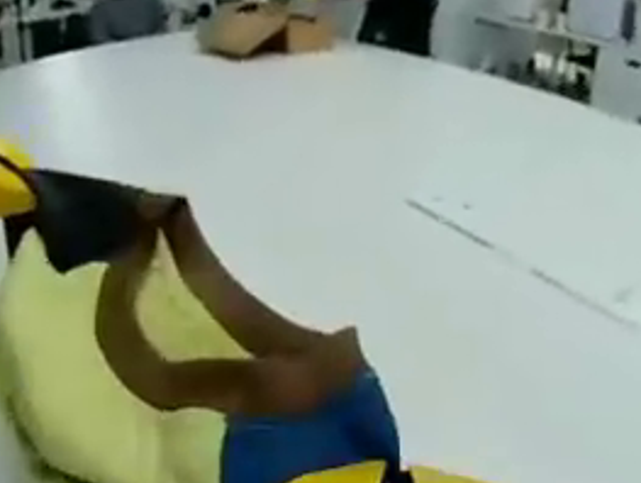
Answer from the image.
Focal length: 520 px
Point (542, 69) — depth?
10 ft.
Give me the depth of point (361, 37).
Approximately 5 ft.
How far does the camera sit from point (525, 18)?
About 8 ft from the camera.
